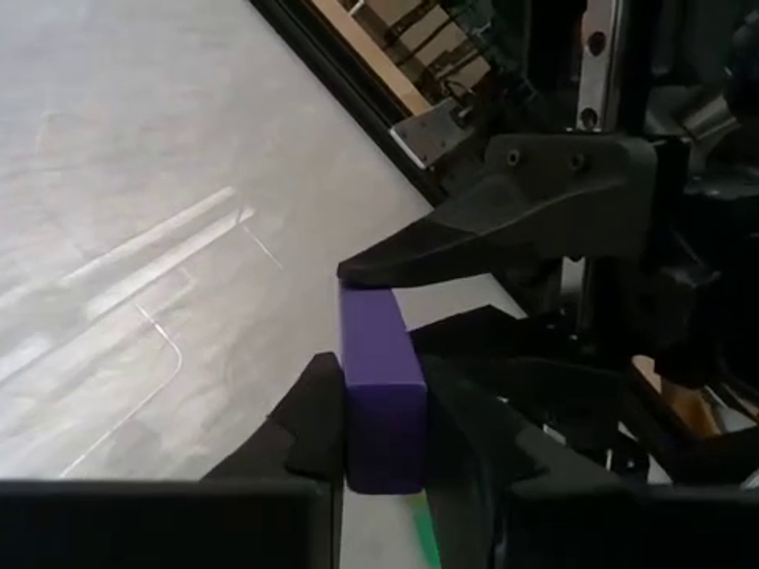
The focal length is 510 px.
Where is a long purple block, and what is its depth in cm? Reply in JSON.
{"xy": [385, 381], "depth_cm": 8.6}
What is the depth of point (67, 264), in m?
0.26
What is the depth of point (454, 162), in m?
0.49
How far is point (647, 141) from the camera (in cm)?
14.1
